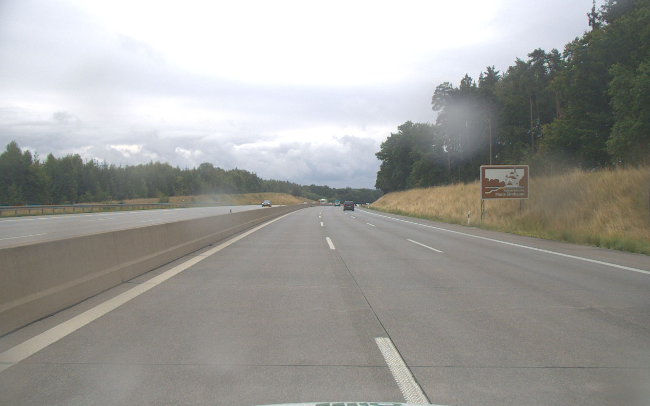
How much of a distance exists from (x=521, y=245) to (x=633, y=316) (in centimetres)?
1280

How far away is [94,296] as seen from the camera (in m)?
8.42

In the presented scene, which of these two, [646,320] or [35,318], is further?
[646,320]

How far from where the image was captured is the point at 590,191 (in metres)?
34.0

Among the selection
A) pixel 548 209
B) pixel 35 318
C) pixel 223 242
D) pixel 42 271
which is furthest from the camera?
pixel 548 209

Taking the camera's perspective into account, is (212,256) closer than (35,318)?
No

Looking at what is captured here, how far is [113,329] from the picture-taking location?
6268 millimetres

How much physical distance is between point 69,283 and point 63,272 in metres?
0.21

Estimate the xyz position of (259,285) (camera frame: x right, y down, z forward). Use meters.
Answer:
(-1.28, 1.47, 9.87)

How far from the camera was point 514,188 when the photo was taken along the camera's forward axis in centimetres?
4065

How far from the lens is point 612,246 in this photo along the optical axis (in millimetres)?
21349

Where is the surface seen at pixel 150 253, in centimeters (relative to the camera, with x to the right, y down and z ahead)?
(-390, 111, 1186)

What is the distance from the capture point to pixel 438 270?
41.2 feet

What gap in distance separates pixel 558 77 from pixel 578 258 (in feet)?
167

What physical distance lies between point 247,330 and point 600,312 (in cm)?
517

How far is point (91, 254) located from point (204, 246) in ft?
29.1

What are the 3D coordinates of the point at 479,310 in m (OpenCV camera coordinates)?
(2.15, 1.53, 7.91)

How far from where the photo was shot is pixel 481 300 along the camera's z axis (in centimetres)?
864

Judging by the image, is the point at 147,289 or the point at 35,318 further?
the point at 147,289

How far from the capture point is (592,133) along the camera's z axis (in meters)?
56.2

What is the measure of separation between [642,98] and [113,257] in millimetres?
44620

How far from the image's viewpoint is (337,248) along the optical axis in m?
18.1

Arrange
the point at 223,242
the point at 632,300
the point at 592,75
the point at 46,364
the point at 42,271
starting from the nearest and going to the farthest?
1. the point at 46,364
2. the point at 42,271
3. the point at 632,300
4. the point at 223,242
5. the point at 592,75
